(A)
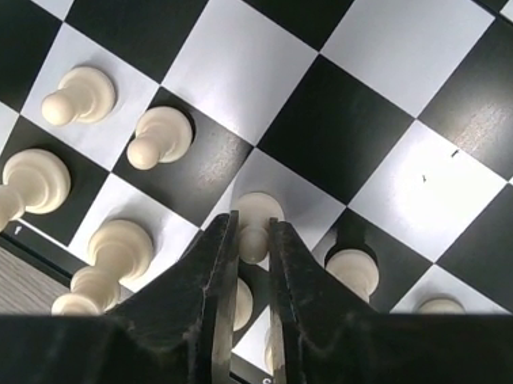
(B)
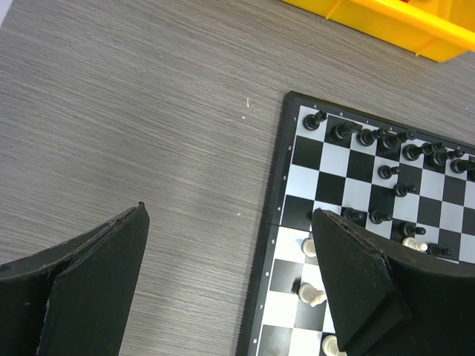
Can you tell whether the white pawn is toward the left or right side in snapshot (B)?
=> right
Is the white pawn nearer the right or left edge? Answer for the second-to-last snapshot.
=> left
